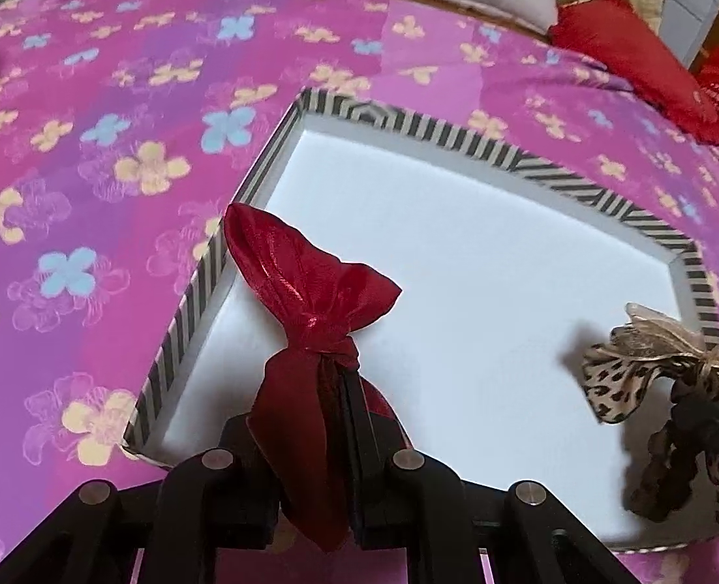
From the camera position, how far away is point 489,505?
0.227ft

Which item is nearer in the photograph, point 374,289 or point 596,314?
point 374,289

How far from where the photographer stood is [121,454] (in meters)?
0.14

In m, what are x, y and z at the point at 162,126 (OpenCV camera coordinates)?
(-0.138, -0.119, 0.244)

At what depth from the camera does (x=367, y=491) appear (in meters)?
0.07

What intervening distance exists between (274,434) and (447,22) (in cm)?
54.4

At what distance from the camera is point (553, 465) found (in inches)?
6.82

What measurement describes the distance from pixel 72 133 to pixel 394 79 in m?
0.26

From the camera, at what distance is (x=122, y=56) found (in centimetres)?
29.2

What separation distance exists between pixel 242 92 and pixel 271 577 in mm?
315

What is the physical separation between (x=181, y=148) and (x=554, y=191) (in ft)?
0.83

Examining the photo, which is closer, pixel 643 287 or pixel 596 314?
pixel 596 314

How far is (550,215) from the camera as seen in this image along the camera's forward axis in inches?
10.39

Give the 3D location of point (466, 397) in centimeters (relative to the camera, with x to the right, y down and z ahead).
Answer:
(5.2, 5.0, 18.4)

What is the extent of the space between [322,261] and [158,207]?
13.1cm

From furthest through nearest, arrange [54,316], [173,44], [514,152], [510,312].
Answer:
[173,44], [514,152], [510,312], [54,316]

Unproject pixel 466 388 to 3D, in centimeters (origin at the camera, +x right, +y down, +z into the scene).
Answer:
(5.2, 4.6, 18.6)

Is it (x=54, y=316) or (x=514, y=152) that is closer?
(x=54, y=316)

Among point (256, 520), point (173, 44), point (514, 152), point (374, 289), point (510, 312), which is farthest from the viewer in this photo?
point (173, 44)

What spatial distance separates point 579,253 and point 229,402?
0.790 feet

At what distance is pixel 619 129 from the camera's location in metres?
0.40

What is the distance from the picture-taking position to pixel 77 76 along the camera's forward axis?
0.27 m

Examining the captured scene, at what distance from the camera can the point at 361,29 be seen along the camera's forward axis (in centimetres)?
38.6
